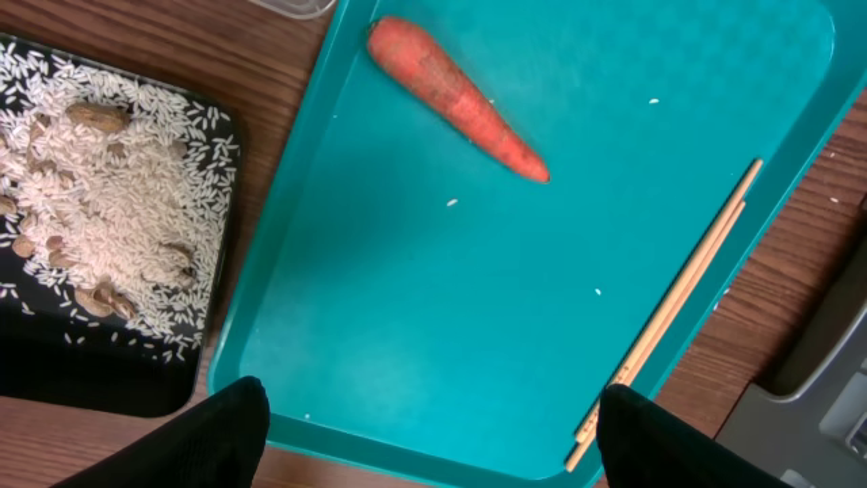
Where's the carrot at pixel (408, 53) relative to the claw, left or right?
Pretty sure it's left.
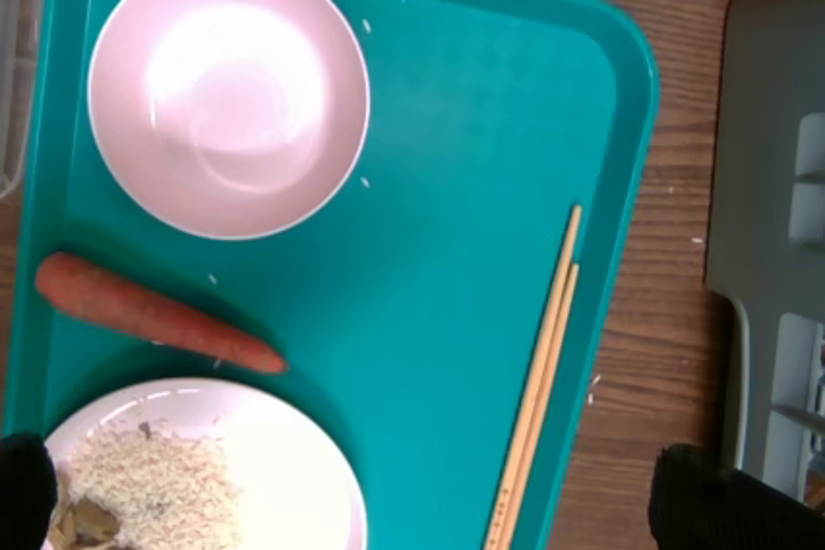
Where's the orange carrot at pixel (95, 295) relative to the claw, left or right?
Pretty sure it's left.
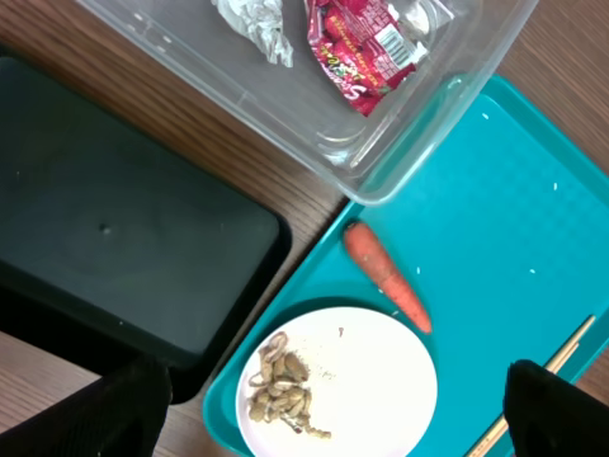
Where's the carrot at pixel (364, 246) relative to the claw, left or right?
Pretty sure it's right.
